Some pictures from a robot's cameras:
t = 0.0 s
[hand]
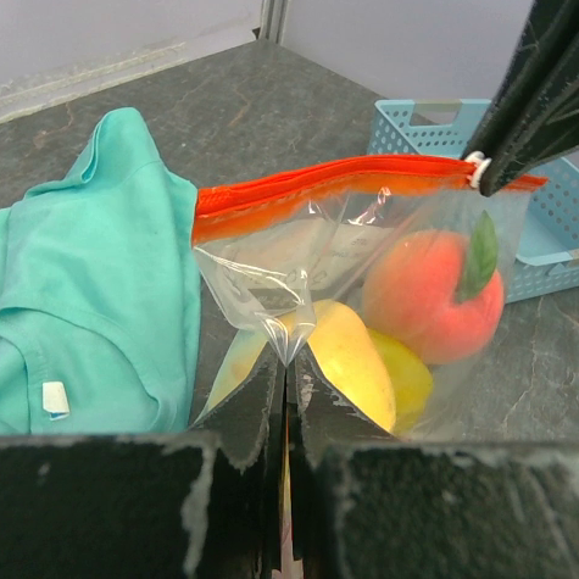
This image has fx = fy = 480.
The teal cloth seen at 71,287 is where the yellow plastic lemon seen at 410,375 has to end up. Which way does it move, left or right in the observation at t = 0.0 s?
left
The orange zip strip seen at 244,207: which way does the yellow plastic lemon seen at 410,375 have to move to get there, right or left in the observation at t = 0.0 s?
left
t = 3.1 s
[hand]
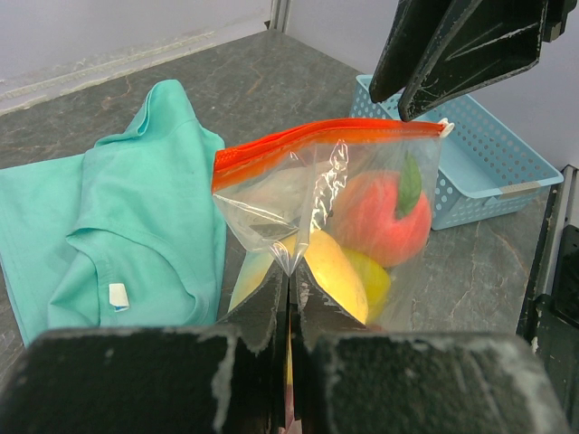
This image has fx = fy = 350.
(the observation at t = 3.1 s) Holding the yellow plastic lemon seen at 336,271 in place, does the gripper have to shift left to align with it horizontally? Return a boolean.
False
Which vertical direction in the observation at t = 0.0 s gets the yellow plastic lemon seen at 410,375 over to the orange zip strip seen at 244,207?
up
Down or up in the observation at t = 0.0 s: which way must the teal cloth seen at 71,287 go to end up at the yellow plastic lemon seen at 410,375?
down
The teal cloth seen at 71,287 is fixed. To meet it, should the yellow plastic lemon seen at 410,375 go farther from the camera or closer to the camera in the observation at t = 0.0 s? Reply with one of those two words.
farther
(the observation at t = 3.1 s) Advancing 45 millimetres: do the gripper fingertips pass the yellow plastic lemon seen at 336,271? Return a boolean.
True
